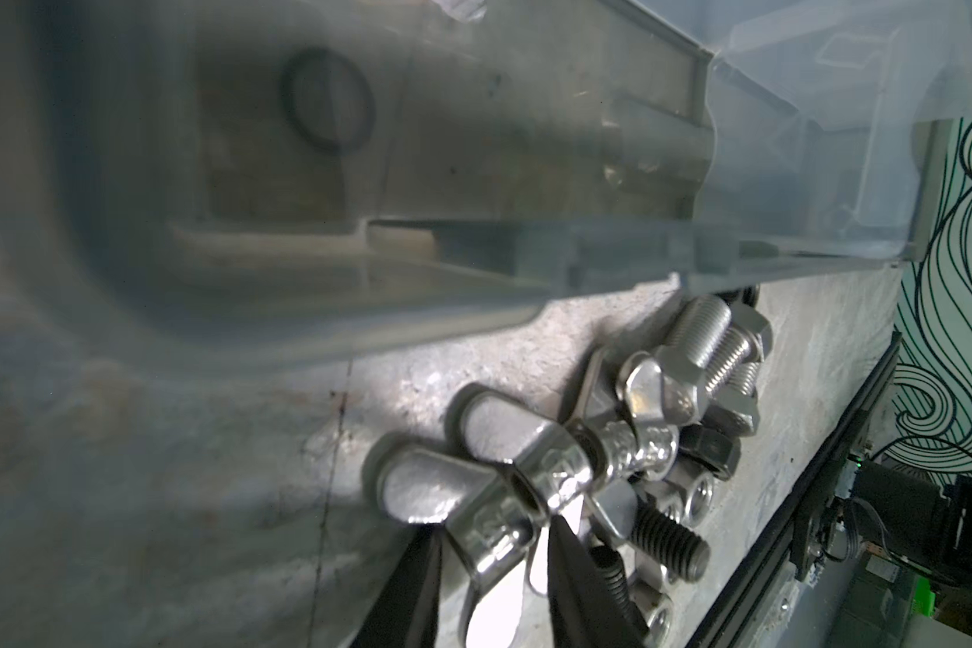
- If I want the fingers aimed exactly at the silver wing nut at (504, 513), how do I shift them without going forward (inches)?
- Right by 0.1 inches; up by 0.3 inches
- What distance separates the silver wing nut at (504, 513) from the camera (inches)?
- 3.6 inches
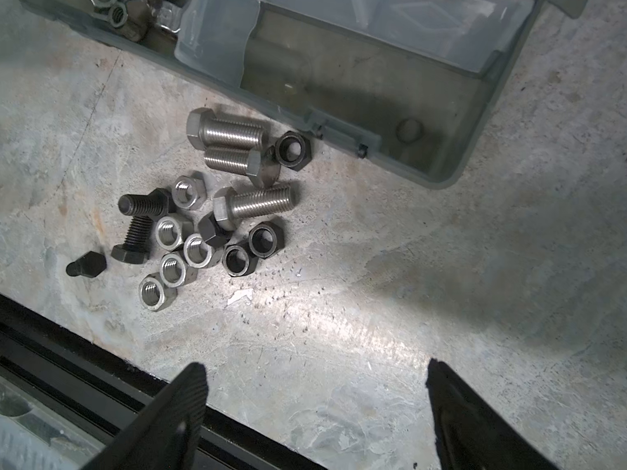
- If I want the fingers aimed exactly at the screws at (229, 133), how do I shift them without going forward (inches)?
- Left by 2.0 inches; up by 2.1 inches
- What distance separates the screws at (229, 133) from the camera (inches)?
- 7.0 inches
